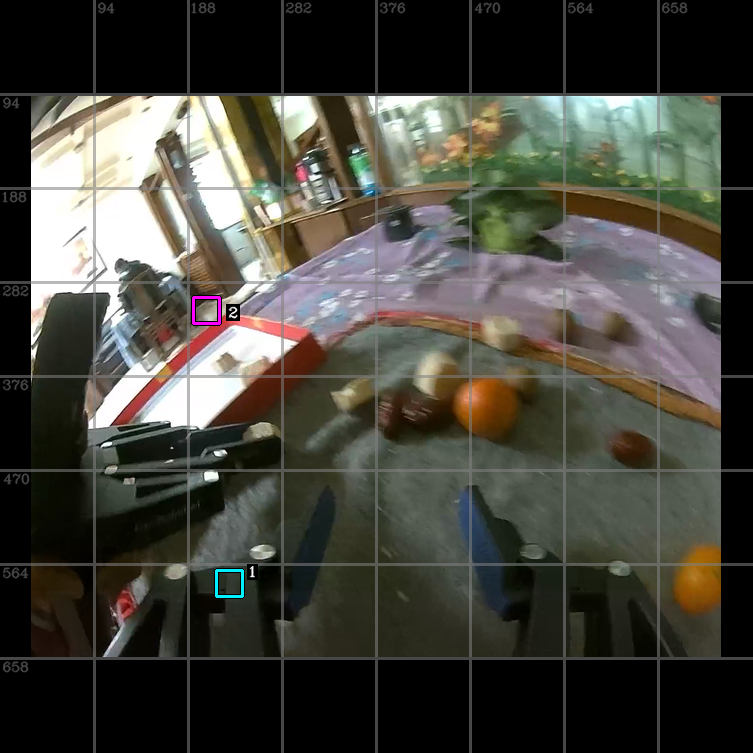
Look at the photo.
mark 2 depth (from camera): 347.8 centimeters.
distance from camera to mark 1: 5.6 centimeters.
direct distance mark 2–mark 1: 416.2 centimeters.
